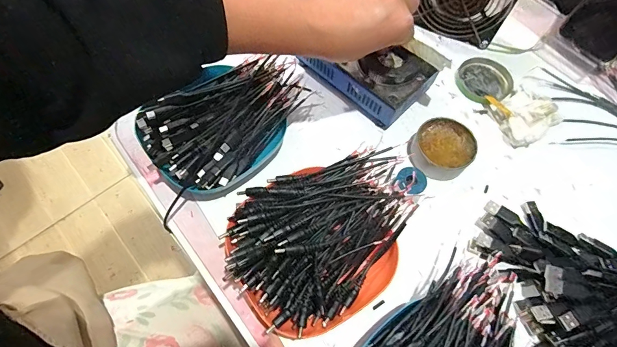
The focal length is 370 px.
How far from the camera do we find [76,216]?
2.935 feet

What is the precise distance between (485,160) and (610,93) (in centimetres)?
19.8

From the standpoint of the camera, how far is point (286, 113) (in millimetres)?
385

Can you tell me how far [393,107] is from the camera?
38.9 cm

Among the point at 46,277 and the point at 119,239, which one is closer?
the point at 46,277

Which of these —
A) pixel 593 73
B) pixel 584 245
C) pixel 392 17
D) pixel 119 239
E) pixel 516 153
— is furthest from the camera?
pixel 119 239

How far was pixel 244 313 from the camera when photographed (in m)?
0.330

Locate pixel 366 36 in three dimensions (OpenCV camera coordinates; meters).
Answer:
(0.049, -0.115, 0.309)

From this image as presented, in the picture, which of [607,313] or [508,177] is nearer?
[607,313]

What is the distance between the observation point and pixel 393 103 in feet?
1.276

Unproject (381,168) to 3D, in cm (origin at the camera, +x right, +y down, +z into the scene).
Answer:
(6.9, -0.5, 34.9)

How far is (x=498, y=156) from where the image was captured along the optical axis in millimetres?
411

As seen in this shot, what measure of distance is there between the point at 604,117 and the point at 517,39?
0.144m

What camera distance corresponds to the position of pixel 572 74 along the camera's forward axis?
46.9cm

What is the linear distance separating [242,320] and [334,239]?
11.0 cm

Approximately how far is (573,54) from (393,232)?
0.358 metres

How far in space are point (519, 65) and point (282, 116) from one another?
320 millimetres

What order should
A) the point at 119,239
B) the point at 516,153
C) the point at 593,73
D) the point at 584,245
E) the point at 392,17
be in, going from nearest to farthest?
the point at 392,17 → the point at 584,245 → the point at 516,153 → the point at 593,73 → the point at 119,239

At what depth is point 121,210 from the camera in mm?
906

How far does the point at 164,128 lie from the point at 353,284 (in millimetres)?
233

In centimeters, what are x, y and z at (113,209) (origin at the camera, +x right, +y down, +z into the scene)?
(-48.2, 8.9, 90.7)

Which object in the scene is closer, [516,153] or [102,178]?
[516,153]

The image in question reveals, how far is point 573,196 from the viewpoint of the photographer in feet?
1.288
